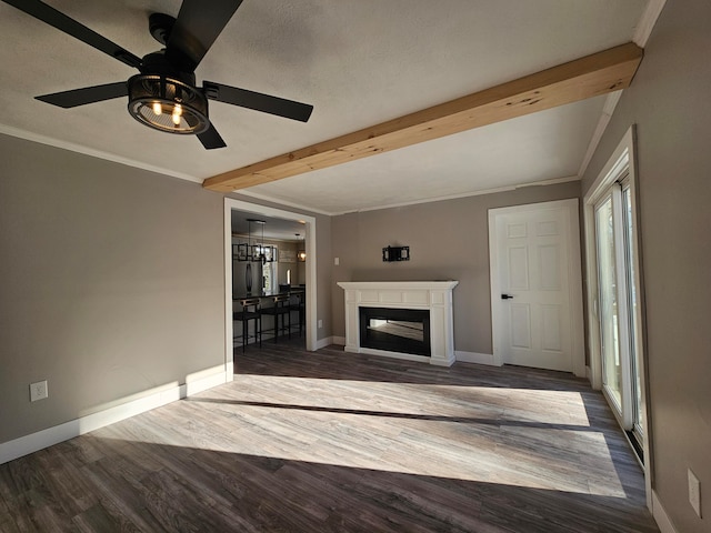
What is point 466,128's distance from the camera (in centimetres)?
207

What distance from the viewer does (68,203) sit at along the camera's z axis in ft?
8.06

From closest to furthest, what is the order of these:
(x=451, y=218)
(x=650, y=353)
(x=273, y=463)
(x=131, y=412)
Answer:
(x=650, y=353), (x=273, y=463), (x=131, y=412), (x=451, y=218)

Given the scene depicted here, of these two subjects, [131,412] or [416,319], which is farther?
[416,319]

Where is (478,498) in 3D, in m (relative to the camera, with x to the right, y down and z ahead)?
(0.69, 1.30, 1.69)

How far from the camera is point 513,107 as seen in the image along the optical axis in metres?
1.83

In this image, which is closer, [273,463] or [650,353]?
[650,353]

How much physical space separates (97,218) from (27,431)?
1.68m

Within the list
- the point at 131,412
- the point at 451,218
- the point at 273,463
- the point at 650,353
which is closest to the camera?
the point at 650,353

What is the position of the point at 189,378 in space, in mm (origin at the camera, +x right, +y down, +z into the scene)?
(-1792, 1205, 3270)

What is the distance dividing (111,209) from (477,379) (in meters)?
4.12

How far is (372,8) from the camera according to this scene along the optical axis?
1.25 metres

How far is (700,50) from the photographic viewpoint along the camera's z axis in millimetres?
1006

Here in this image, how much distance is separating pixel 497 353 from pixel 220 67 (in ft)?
13.6

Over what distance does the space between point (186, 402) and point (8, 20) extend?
3024mm

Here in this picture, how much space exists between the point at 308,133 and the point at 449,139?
3.77 feet

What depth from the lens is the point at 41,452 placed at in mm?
2223

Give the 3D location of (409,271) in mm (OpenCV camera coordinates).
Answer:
(836, 78, 4699)

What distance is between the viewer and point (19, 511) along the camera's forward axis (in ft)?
5.50

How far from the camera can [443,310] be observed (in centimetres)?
413

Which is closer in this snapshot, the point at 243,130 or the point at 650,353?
the point at 650,353

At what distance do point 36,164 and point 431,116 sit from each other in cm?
295

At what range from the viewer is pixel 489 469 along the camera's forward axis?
1.93 meters
